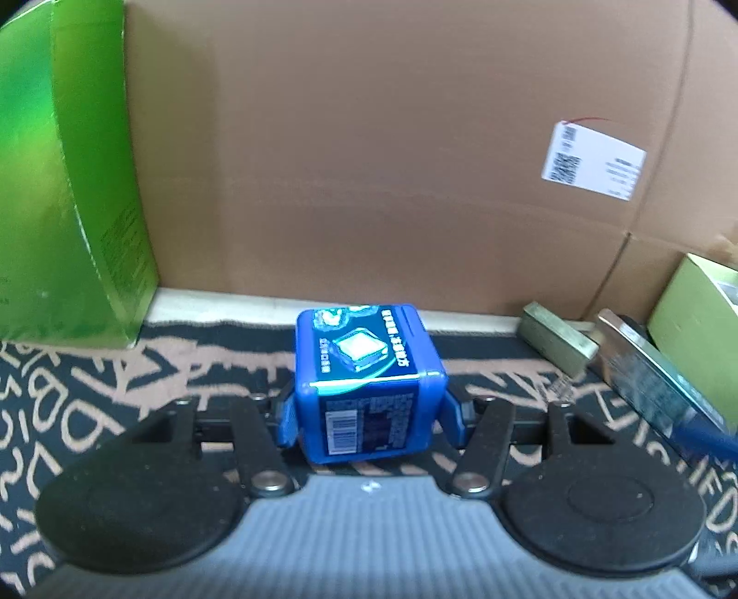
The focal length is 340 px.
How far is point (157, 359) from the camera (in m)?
0.18
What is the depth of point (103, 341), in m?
0.17
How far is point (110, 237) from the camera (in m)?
0.15
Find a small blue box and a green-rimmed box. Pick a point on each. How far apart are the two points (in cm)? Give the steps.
Small blue box: pixel (370, 375), depth: about 11.4 cm
Green-rimmed box: pixel (78, 269), depth: about 13.5 cm
Gap in the image plane: about 16.3 cm
Depth gap = 13.5 - 11.4 = 2.1 cm
Distance = sqrt(gap in the image plane^2 + depth gap^2) = sqrt(16.3^2 + 2.1^2) = 16.4 cm
